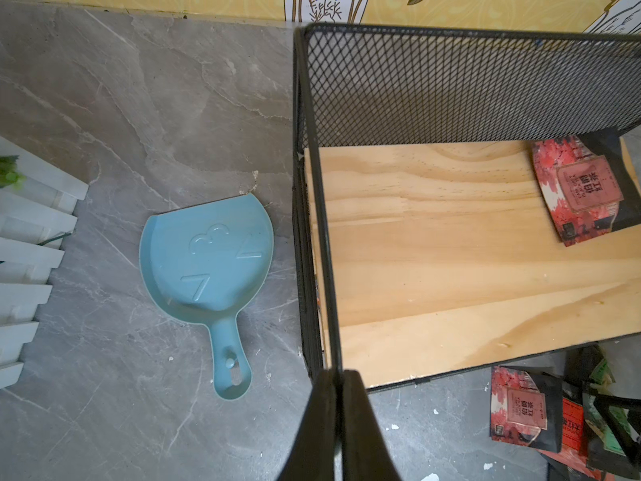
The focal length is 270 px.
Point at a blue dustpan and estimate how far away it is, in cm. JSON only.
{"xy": [204, 246], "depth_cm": 31.8}
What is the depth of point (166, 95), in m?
0.347
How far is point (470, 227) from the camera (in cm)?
18.9
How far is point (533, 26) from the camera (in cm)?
48.7
